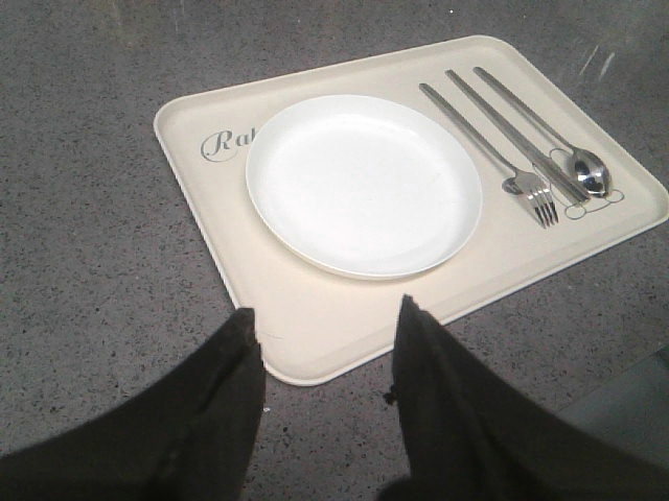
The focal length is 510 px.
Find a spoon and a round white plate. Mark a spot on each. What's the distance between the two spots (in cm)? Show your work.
Spoon: pixel (586, 170), depth ≈ 44.8 cm
Round white plate: pixel (363, 183), depth ≈ 40.8 cm
Gap in the image plane ≈ 19.6 cm
Depth gap = 44.8 - 40.8 = 4.0 cm
Total distance = √(gap in the image plane² + depth gap²) = √(19.6² + 4.0²) = 20.0 cm
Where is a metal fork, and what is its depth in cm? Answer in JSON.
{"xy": [520, 181], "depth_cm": 42.9}
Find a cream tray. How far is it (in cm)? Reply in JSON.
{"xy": [314, 324], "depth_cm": 33.4}
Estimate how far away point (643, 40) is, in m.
0.595
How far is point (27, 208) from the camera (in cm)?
35.8
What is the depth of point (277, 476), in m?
0.279
